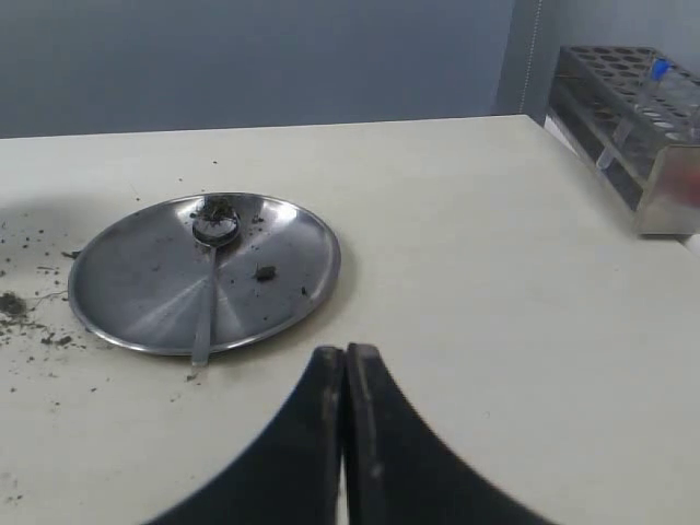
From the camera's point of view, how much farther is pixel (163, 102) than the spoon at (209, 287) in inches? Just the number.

17.9

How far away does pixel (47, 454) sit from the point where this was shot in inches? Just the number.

12.0

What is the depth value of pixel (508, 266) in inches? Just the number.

17.8

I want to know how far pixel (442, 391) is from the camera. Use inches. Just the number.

13.6

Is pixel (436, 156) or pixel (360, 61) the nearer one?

pixel (436, 156)

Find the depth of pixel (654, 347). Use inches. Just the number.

14.9

